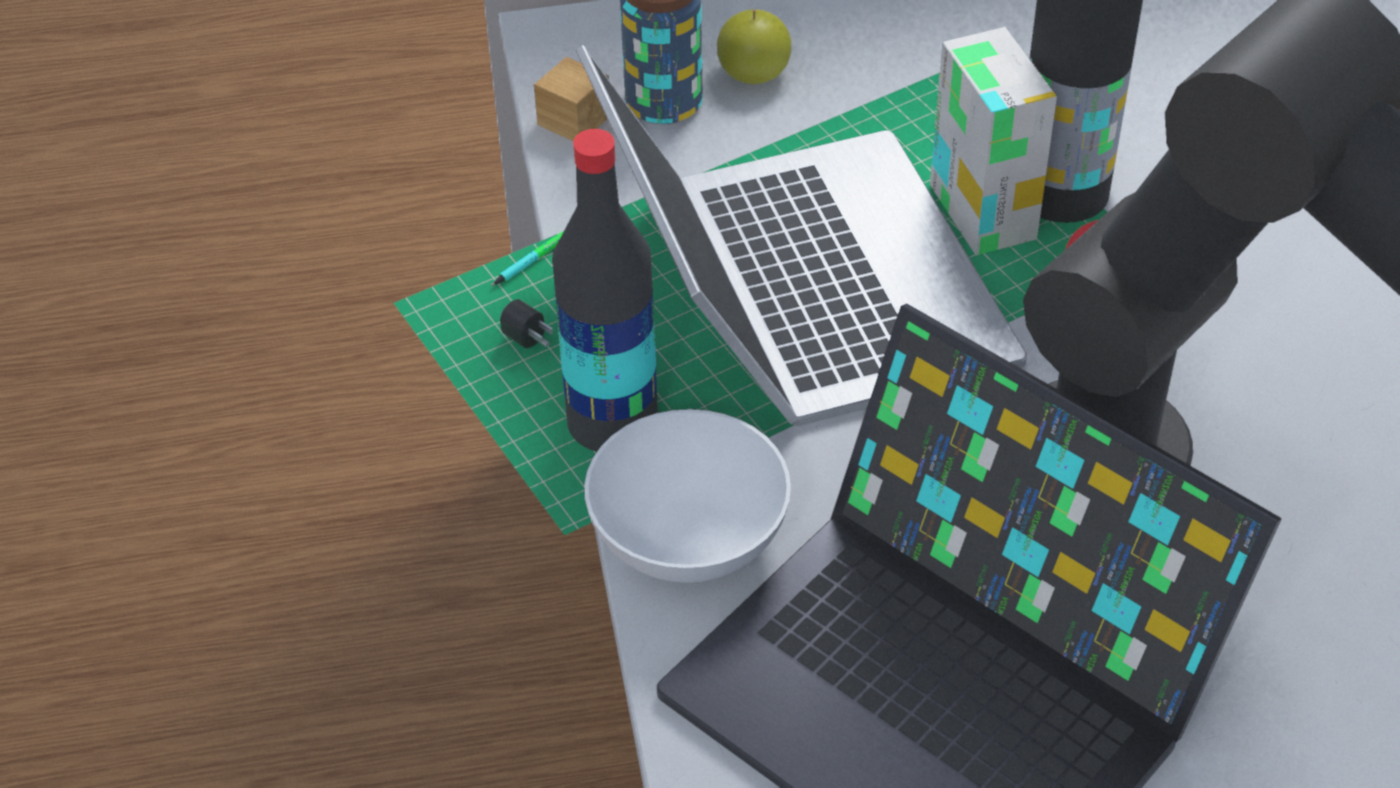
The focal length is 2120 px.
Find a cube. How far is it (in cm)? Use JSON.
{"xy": [567, 100], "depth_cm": 196.2}
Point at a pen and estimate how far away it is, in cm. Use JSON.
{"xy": [527, 260], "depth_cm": 187.8}
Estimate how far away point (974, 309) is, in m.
1.82
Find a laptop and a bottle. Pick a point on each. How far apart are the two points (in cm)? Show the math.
Laptop: pixel (982, 595), depth ≈ 159.8 cm
Bottle: pixel (603, 303), depth ≈ 160.6 cm
Gap in the image plane ≈ 36.1 cm
Depth gap = 160.6 − 159.8 = 0.8 cm
Straight-line distance = √(gap in the image plane² + depth gap²) = √(36.1² + 0.8²) = 36.1 cm
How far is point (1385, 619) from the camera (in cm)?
161.0
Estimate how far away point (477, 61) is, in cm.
321.5
